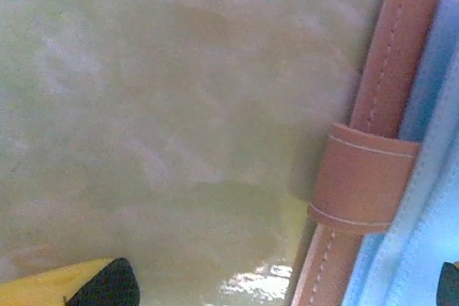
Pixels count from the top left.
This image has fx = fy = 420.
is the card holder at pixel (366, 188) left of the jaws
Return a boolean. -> False
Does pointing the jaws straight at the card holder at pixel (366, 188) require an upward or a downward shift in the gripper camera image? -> In this camera frame, the fingers aim at the card holder at pixel (366, 188) once they move up.
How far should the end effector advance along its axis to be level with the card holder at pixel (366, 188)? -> The card holder at pixel (366, 188) lies ahead of the gripper tips, along the gripper axis, by 5 millimeters.
